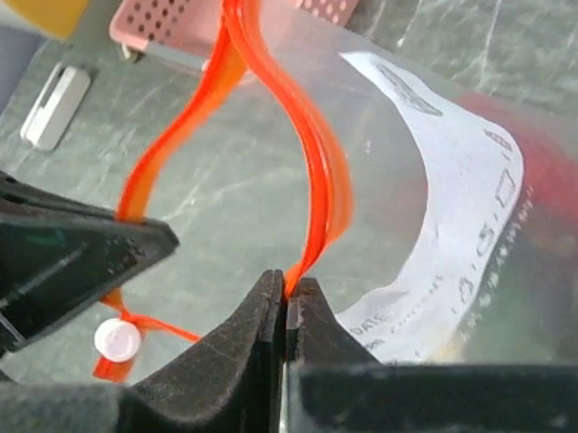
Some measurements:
**Question:** depth of the spot at (553, 28)
**Answer:** 45.3 cm

**Question:** depth of the spot at (209, 269)
**Answer:** 54.1 cm

**Question:** Could you tell me how far apart the spot at (209, 269) and the spot at (140, 144) really are?
**Answer:** 17.9 cm

**Question:** closer to camera: the spot at (135, 258) or the spot at (67, 157)?
**Answer:** the spot at (135, 258)

**Question:** how far away is the spot at (140, 144) from the camera in this shot
**Answer:** 63.4 cm

**Question:** distance camera the spot at (52, 186)
**Answer:** 68.1 cm

